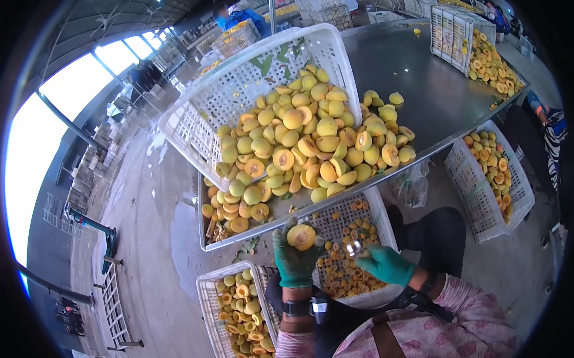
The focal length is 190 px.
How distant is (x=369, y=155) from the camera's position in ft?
1.629

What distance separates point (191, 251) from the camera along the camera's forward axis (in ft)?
3.827

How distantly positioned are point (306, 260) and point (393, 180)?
27.04 inches

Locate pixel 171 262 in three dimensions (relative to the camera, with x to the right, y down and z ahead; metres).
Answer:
(-0.956, 0.684, 1.200)

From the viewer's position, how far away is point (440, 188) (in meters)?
0.776

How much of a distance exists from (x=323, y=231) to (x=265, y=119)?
612 millimetres

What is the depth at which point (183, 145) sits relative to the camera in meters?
0.465

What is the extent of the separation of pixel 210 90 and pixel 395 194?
0.956 m

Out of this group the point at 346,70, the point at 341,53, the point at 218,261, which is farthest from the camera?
the point at 218,261

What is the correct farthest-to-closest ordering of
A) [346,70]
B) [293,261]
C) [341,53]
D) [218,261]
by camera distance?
[218,261] → [346,70] → [341,53] → [293,261]

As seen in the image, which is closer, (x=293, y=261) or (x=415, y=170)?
(x=293, y=261)

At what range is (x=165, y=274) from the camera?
1205mm

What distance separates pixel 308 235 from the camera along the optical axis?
0.367 m

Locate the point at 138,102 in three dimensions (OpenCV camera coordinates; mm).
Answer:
(-8214, -4294, 7104)

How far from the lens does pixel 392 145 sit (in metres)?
0.450

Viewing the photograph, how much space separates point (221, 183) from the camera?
60.0cm

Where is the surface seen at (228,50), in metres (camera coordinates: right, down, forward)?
(-0.514, -1.115, 1.271)

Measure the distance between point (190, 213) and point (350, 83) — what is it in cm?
140.6

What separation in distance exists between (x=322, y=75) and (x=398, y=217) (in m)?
0.775

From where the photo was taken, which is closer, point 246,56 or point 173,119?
point 246,56

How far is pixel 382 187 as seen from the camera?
83.0cm

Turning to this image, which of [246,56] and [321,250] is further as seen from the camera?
[321,250]

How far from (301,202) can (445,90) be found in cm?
93.3
